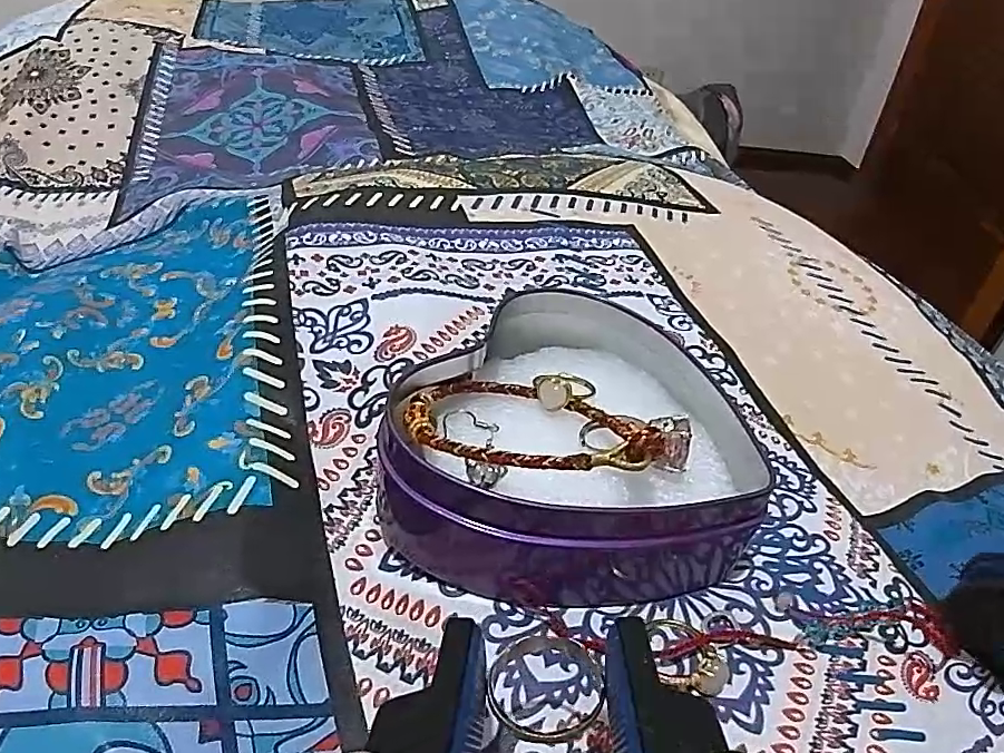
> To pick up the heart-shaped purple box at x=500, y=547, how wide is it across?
10 cm
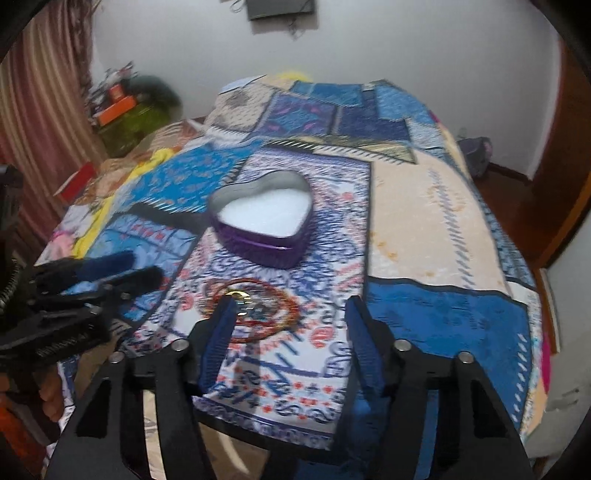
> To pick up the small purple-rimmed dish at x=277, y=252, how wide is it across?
9 cm
